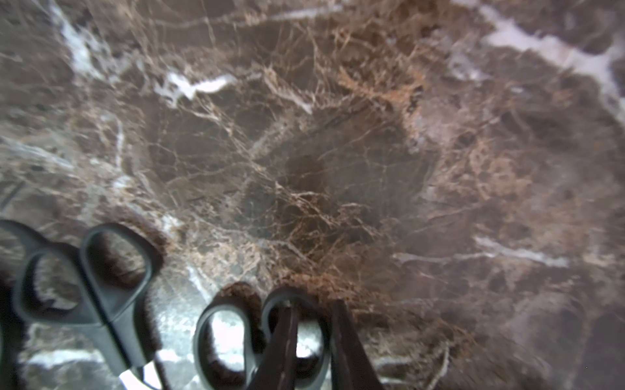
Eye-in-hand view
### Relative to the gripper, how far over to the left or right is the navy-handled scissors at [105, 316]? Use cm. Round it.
9 cm to the left

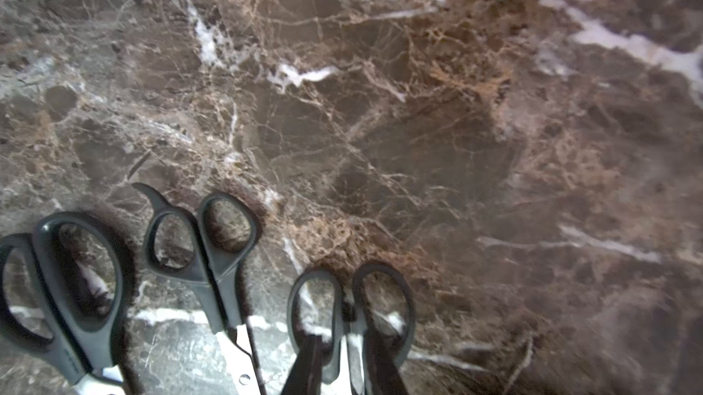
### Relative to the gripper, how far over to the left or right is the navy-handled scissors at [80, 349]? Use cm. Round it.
13 cm to the left

